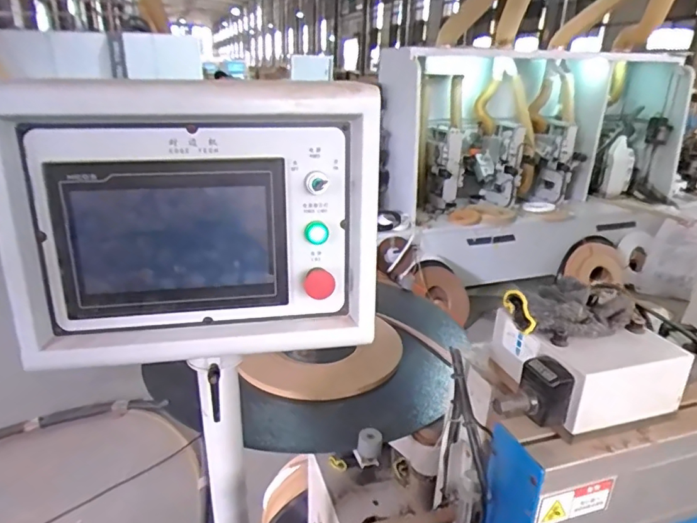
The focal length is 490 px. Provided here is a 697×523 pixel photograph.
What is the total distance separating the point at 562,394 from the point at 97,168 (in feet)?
1.87

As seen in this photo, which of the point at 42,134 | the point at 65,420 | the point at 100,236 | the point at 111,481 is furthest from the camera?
the point at 65,420

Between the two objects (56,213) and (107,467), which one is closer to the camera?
(56,213)

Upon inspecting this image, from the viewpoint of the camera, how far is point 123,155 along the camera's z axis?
1.785ft

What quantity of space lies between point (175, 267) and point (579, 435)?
1.637 ft

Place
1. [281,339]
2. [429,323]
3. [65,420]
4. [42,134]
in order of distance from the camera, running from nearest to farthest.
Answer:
[42,134], [281,339], [429,323], [65,420]

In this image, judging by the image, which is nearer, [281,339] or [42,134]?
[42,134]

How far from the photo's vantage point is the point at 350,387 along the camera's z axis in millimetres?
1009

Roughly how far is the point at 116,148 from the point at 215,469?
0.52 meters

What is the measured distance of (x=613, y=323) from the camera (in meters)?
0.60

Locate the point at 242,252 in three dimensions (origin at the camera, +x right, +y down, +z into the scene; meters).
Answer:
(-0.134, -0.011, 0.613)

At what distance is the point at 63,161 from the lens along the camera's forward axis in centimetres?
54.1

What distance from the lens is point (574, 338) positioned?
0.57 meters

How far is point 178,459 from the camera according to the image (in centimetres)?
176.7

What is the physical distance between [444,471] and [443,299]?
200.2cm

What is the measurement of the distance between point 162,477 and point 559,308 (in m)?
1.60

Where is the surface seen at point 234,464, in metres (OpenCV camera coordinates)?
(-0.186, 0.330, 0.795)

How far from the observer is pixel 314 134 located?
594 millimetres

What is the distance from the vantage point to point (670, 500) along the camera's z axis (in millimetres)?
606

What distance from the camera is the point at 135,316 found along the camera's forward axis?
603 mm

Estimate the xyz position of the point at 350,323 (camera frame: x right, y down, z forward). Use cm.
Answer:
(0.1, 8.4, 66.7)

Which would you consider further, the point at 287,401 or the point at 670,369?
the point at 287,401

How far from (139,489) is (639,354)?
165.4 centimetres
